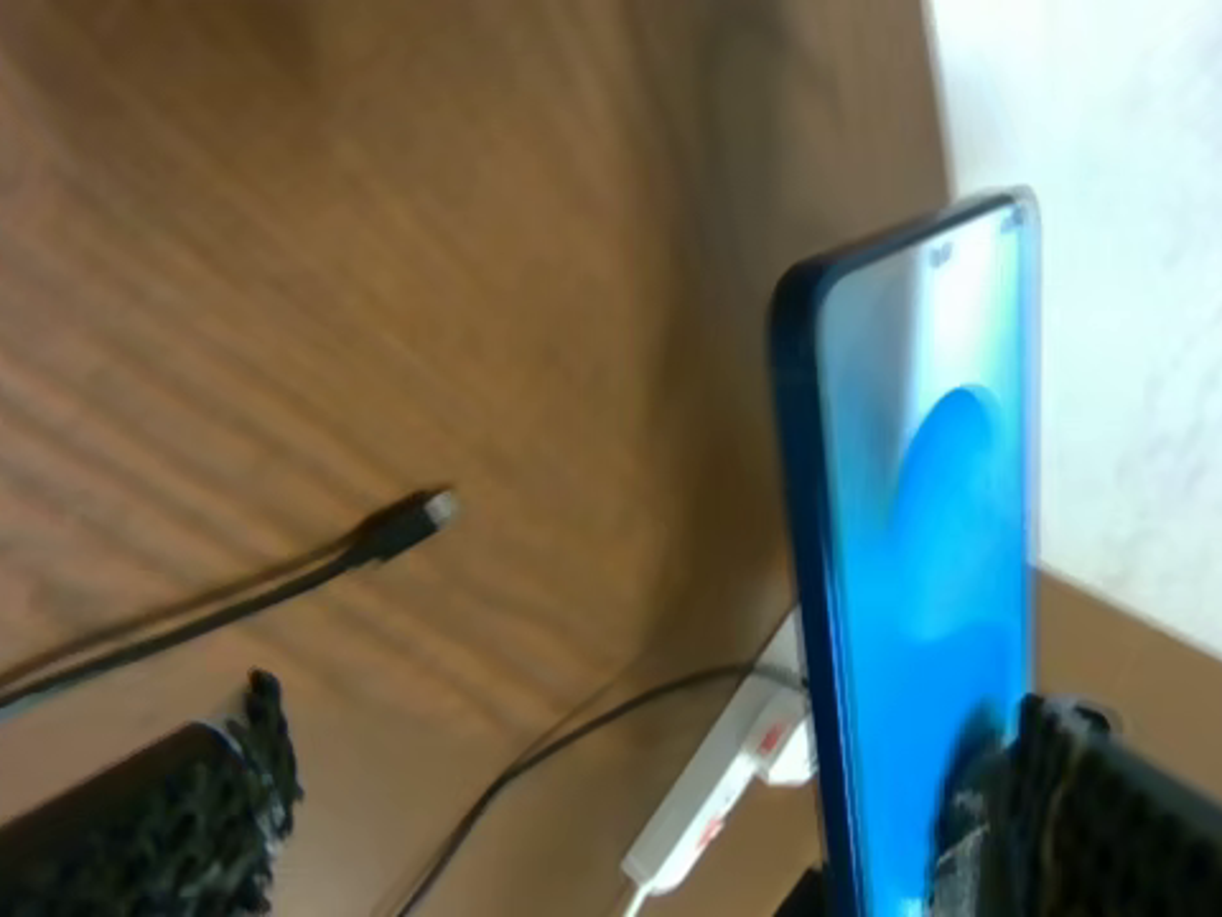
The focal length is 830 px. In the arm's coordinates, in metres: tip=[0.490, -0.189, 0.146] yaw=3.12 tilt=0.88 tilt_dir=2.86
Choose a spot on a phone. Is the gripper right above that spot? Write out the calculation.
Phone: at (899, 329)
Going straight down, the gripper lands at: (120, 330)
Error right in the image ≈ 0.063 m
Error up in the image ≈ 0.026 m
Image right, in the arm's axes = (cos(yaw), sin(yaw)) = (cos(3.12), sin(3.12)) = (-1.000, 0.022)
Image up, in the arm's axes = (-sin(yaw), cos(yaw)) = (-0.022, -1.000)
Move = error right × image right + error up × image up = 0.063 × (-1.000, 0.022) + 0.026 × (-0.022, -1.000) = (-0.064, -0.025) m
Target = tip + move = (0.490, -0.189) + (-0.064, -0.025) = (0.426, -0.214) m
Length of the move = √((-0.064)² + (-0.025)²) = 0.069 m
Lined up (within 0.02 m)? 0.069 ≥ 0.02, so no
